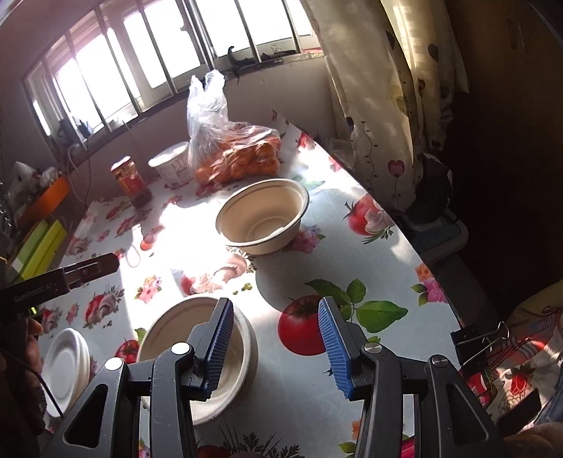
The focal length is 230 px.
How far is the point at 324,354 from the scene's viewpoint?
7.52 inches

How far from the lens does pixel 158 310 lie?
0.277m

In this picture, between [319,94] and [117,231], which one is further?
[319,94]

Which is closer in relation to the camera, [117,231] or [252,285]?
[252,285]

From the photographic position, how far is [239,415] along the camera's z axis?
0.528 feet

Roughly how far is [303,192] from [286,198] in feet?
0.149

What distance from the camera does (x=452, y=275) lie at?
0.768 metres

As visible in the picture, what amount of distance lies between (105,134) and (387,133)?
0.879 metres

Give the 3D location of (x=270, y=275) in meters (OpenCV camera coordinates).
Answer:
(-0.013, 0.056, 0.277)

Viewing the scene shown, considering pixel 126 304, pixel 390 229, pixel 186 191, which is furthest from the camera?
pixel 186 191

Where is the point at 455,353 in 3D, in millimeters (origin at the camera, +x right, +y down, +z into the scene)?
(163, 111, 147)

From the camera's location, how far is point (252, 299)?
10.13 inches

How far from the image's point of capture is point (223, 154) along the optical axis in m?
0.468

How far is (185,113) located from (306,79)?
0.401 meters

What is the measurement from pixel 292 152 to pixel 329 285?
0.348 meters

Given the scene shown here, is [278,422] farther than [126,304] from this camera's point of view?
No

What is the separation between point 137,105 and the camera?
58.4 cm

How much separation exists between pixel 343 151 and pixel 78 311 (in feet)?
2.680

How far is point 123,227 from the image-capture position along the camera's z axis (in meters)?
0.495

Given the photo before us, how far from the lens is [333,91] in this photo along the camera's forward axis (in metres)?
0.625

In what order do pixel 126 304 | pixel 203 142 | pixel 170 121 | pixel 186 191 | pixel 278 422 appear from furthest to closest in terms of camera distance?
pixel 170 121 > pixel 186 191 > pixel 203 142 > pixel 126 304 > pixel 278 422

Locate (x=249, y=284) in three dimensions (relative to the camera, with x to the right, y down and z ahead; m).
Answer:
(-0.038, 0.067, 0.275)

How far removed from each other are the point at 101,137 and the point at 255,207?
72.1 centimetres
